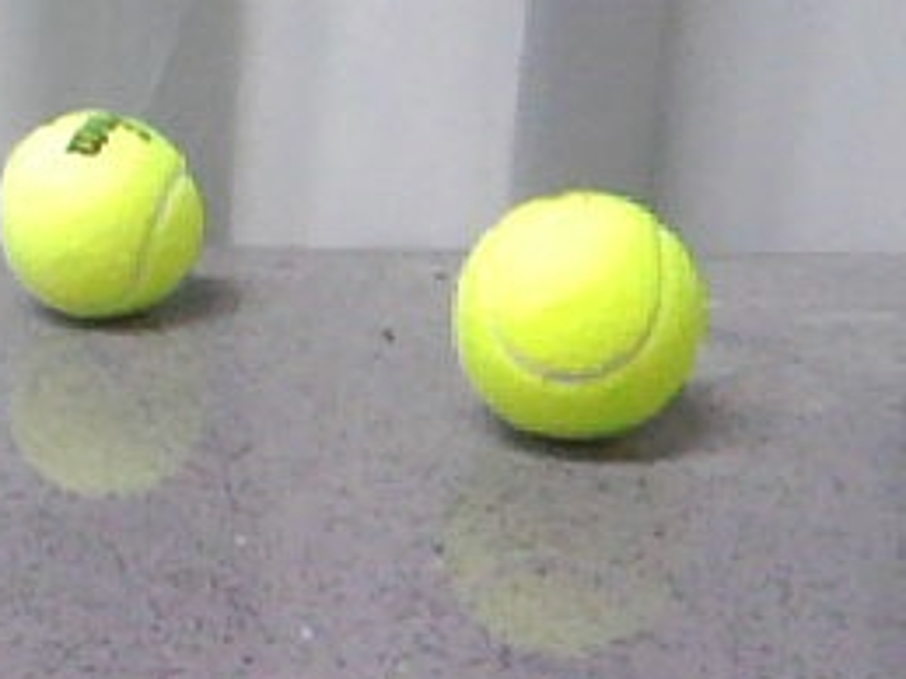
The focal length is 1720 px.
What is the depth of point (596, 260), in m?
0.447
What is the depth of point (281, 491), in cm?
43.8
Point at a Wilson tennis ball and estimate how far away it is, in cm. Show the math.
Position in the image: (582, 309)
Edge pixels: (456, 316), (704, 316)
Size in the image = 704 − 456 = 248 px
Actual size ≈ 6.6 cm
Depth = focal length × actual size ÷ size in the image = 1720 × 6.6 ÷ 248 = 45.8 cm
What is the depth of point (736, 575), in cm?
39.6
